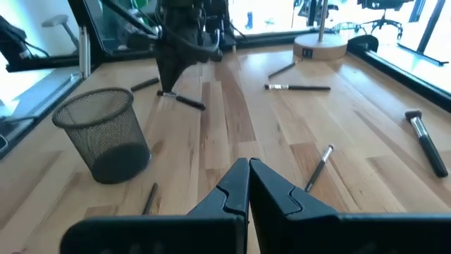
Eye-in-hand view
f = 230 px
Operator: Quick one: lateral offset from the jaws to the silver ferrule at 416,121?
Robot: right: 269 mm
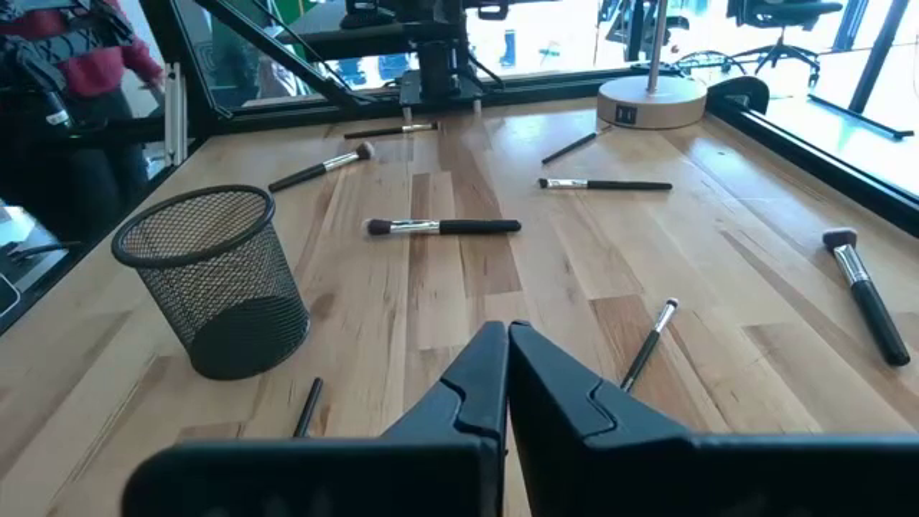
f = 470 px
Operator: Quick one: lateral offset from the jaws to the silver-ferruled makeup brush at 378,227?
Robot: left: 96 mm
